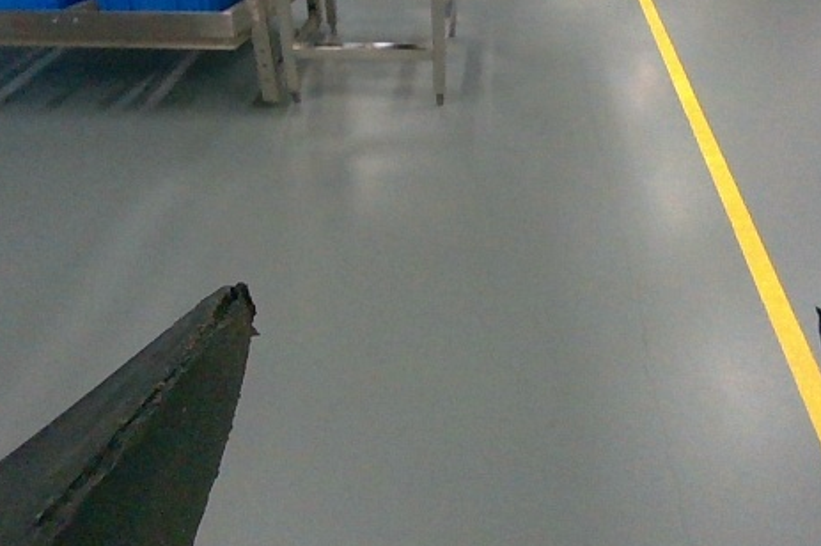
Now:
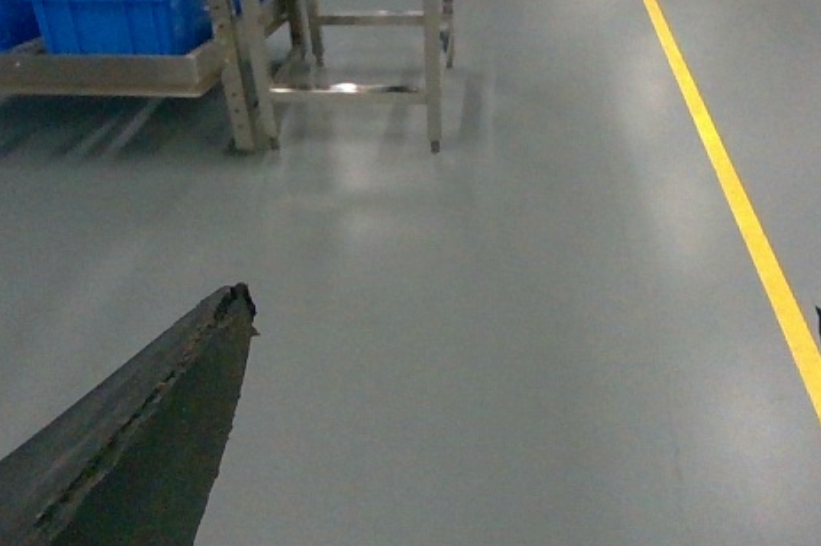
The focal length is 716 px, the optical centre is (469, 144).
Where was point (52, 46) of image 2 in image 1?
[105, 4]
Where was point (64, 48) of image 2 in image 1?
[115, 6]
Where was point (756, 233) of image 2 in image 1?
[722, 169]
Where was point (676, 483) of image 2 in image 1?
[643, 351]
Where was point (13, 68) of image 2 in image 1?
[71, 23]
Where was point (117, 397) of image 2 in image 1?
on the gripper
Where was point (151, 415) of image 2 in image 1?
on the gripper
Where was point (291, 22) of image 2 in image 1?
out of view
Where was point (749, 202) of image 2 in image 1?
[717, 146]
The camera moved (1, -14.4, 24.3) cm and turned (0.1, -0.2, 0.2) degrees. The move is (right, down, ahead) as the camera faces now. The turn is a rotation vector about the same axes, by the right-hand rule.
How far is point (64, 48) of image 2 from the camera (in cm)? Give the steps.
In image 1: (115, 6)
Lens distortion: small
With the camera's turn undone = (115, 6) rotated by (-0.1, 0.2, -0.2) degrees = (118, 9)
Parallax in x = 118 − 64 = 54 px
Pixels from centre = 118 − 469 = -351 px
Depth = (focal length × move right − pixels from centre × move ahead) ÷ parallax = (716 × 1 − (-351) × 24.3) ÷ 54 = (716 − (-8529.3)) ÷ 54 = 9245.3 ÷ 54 = 171.2 cm
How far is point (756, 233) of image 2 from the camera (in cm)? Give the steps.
In image 1: (722, 169)
Lens distortion: small
With the camera's turn undone = (722, 169) rotated by (-0.1, 0.2, -0.2) degrees = (725, 169)
Parallax in y = 169 − 233 = -64 px
Pixels from centre = 169 − 144 = 25 px
Depth = (focal length × move down − pixels from centre × move ahead) ÷ parallax = (716 × (-14.4) − 25 × 24.3) ÷ (-64) = (-10310.4 − 607.5) ÷ (-64) = -10917.9 ÷ (-64) = 170.6 cm
